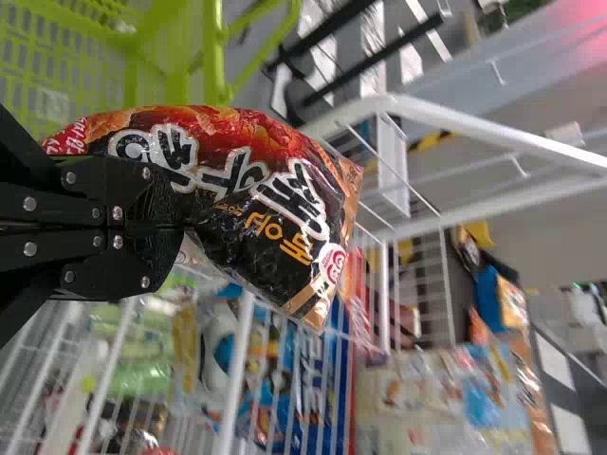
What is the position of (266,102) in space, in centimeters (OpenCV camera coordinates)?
(-22.3, -67.1, 204.0)

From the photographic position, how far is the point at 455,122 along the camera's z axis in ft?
1.231

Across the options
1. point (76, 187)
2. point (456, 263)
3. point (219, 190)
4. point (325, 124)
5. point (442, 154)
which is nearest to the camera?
point (76, 187)

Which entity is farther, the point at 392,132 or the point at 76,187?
the point at 392,132

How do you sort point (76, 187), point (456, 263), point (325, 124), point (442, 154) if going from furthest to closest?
point (442, 154), point (456, 263), point (325, 124), point (76, 187)

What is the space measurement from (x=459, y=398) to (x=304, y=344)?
195mm

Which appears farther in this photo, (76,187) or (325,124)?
(325,124)

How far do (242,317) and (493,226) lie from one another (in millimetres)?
1488

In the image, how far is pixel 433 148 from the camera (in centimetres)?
200.6

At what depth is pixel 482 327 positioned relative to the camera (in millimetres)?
1273

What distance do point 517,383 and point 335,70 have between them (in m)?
2.641

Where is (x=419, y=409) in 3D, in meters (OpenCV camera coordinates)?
(0.112, 0.185, 0.372)

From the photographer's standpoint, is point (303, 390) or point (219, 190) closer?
point (219, 190)

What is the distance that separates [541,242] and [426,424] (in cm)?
150.6

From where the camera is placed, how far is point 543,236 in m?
1.548

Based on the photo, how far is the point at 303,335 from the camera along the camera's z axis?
49.1 centimetres

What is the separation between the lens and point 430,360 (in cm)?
40.0

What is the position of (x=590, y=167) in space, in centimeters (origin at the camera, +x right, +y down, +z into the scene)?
(31.5, -6.5, 41.3)

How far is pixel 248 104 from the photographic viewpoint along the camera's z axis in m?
1.924

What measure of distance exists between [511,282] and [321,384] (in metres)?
1.272

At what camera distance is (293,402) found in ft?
1.497

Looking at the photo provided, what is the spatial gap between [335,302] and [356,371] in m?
0.098

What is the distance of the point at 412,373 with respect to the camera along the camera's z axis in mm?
394
